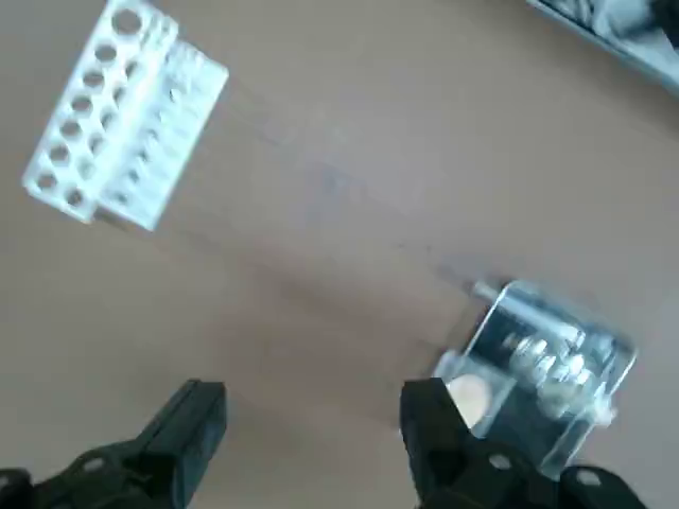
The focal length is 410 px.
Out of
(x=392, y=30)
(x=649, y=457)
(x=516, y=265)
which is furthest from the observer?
(x=649, y=457)

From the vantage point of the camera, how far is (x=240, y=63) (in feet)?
1.63

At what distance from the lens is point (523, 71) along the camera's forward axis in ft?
1.65

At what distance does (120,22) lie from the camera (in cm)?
40.9

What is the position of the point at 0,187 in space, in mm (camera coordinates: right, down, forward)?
(-431, -90, 512)

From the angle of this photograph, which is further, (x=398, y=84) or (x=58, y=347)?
(x=58, y=347)

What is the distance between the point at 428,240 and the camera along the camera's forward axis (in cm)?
52.7

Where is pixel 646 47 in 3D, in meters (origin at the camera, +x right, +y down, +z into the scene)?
(0.373, -0.260, 0.500)

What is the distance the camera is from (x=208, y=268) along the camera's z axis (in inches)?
20.80

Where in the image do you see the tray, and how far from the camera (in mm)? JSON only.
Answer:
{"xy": [588, 414], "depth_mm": 553}

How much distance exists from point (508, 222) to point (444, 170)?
0.11 m

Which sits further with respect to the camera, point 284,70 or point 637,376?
point 637,376

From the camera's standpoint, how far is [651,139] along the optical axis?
20.24 inches

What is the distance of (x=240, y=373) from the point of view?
0.55m

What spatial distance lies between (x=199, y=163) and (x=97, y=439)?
401 millimetres

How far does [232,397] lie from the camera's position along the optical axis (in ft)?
1.80

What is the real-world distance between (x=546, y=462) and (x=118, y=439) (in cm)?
59.1

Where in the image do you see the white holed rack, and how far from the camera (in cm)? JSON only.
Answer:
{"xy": [122, 118], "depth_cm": 41.8}

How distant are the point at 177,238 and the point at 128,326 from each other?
136 mm
